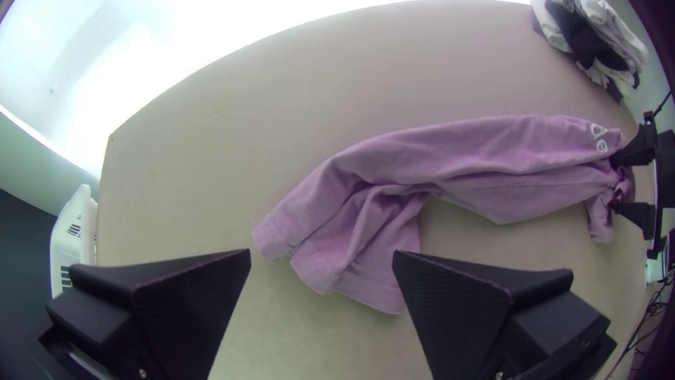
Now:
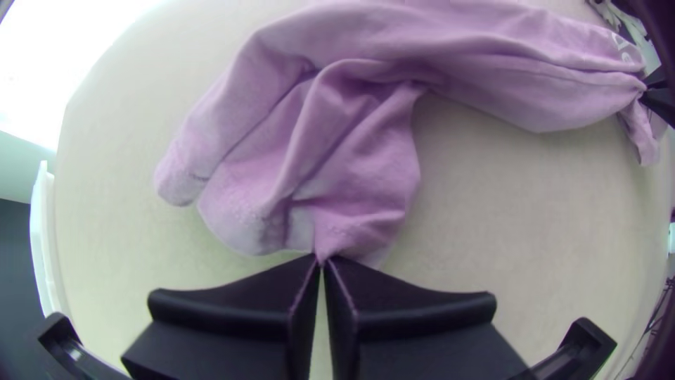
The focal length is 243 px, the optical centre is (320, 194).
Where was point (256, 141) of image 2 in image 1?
[331, 228]
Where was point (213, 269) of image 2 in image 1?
[285, 302]
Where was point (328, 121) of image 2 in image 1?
[374, 222]
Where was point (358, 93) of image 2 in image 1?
[389, 203]
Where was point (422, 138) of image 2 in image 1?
[423, 227]
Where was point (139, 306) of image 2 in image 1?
hidden
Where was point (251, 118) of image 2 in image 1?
[328, 214]
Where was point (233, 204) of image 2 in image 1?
[317, 264]
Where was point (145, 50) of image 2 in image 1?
[211, 117]
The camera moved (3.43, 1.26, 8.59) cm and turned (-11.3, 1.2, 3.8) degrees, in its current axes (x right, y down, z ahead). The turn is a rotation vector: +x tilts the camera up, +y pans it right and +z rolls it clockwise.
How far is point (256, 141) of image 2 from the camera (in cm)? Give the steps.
In image 1: (331, 228)
Lens distortion: small
Without the rotation = (331, 228) rotated by (11.3, -1.2, -3.8) degrees = (326, 179)
Disparity in x = 326 - 256 = 70 px
Pixels from centre = 326 - 320 = 6 px
Depth = (focal length · move right - pixels from centre · move ahead) / disparity = (243 · 3.43 - 6 · 8.59) / 70 = (833.49 - 51.54) / 70 = 781.95 / 70 = 11.2 cm
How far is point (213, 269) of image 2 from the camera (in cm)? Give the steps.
In image 1: (285, 302)
Lens distortion: too large to triangulate
Depth by eye ≈ 13.2 cm
